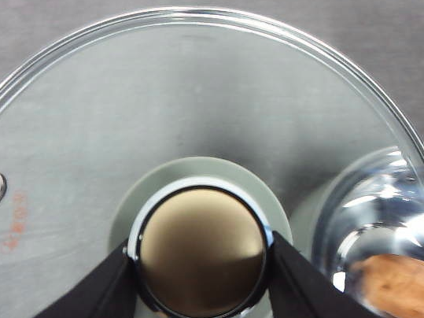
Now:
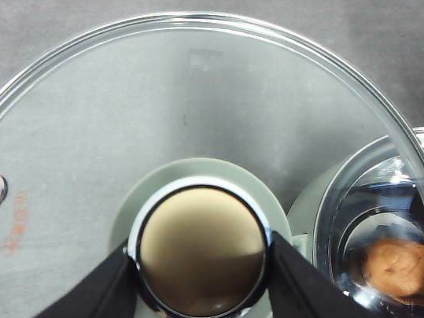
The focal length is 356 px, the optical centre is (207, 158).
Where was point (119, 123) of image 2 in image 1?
[114, 145]
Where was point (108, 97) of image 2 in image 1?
[103, 119]
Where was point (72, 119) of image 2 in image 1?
[68, 142]
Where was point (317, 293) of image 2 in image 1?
on the gripper
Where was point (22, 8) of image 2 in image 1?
[18, 36]
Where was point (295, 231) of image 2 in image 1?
hidden
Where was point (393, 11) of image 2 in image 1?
[379, 29]
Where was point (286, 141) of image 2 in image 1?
[279, 158]
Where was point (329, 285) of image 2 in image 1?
on the gripper
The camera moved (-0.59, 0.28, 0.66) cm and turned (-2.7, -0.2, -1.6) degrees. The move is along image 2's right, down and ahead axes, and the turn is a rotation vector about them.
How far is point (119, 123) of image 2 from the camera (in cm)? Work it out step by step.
In image 1: (114, 145)
Lens distortion: small
Without the rotation = (114, 145) rotated by (2.7, 0.2, 1.6) degrees = (116, 126)
Parallax in x = 116 - 119 = -3 px, too small to triangulate
Depth by eye ≈ 47.3 cm
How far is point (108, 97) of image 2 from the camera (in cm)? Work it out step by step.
In image 1: (103, 119)
Lens distortion: small
Without the rotation = (103, 119) rotated by (2.7, 0.2, 1.6) degrees = (105, 99)
Parallax in x = 105 - 108 = -3 px, too small to triangulate
Depth by eye ≈ 48.7 cm
